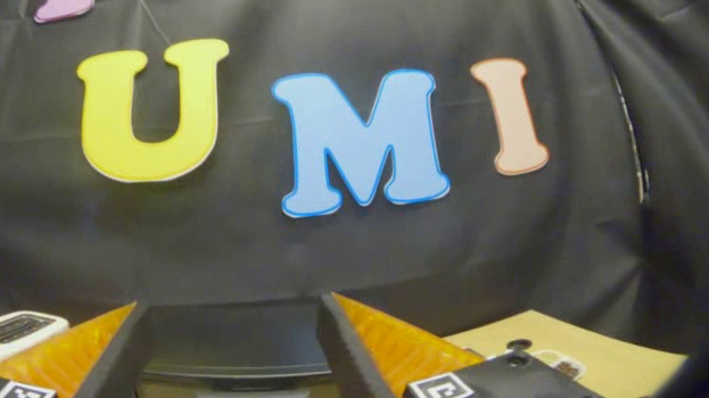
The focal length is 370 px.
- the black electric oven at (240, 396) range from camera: 338 millimetres
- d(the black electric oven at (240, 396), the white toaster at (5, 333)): 416 millimetres
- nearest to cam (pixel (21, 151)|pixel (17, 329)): Pixel (17, 329)
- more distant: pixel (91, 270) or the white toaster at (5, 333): Pixel (91, 270)
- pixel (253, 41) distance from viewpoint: 732 millimetres
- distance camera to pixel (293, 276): 711 millimetres
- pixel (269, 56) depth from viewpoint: 737 millimetres
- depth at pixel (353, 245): 746 millimetres
